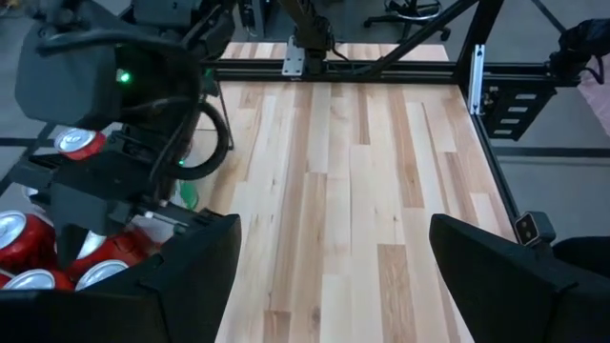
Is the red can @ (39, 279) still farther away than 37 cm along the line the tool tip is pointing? No
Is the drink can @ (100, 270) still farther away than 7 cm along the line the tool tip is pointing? Yes
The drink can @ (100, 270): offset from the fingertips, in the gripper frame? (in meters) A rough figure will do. Left by 0.23 m, down by 0.15 m, forward by 0.17 m
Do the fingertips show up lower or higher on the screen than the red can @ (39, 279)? Higher
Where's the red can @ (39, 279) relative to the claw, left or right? Left
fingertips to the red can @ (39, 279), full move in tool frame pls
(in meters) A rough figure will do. Left by 0.29 m, down by 0.15 m, forward by 0.16 m
